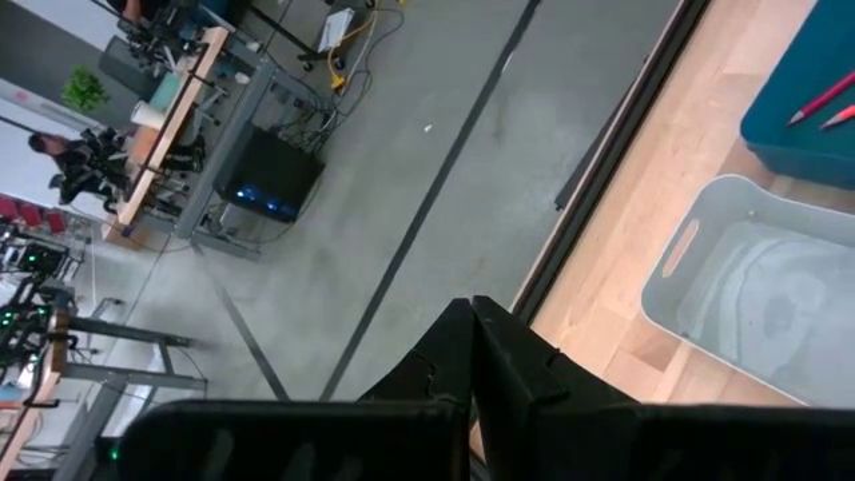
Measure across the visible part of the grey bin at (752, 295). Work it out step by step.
Real span ≈ 14.2 cm
Edge pixels: (738, 368), (818, 208)
Span in pixels = √((818 - 738)² + (368 - 208)²) = 179 px
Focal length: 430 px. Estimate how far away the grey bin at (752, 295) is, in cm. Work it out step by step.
Depth = focal length × real span / span in pixels = 430 × 14.2 / 179 = 34.1 cm
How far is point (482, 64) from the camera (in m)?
2.06
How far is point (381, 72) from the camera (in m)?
2.68
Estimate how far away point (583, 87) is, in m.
1.63
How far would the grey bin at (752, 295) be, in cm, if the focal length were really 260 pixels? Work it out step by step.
Depth = focal length × real span / span in pixels = 260 × 14.2 / 179 = 20.6 cm
